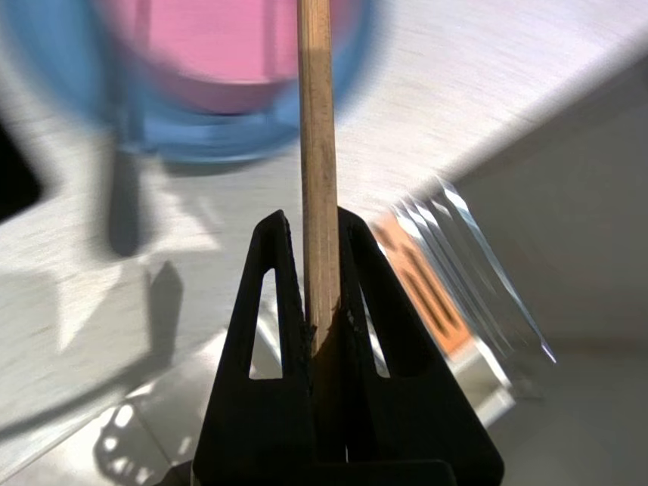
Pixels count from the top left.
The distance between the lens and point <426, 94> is 319 mm.
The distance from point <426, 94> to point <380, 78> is 31 mm.
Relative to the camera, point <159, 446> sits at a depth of 230 mm.
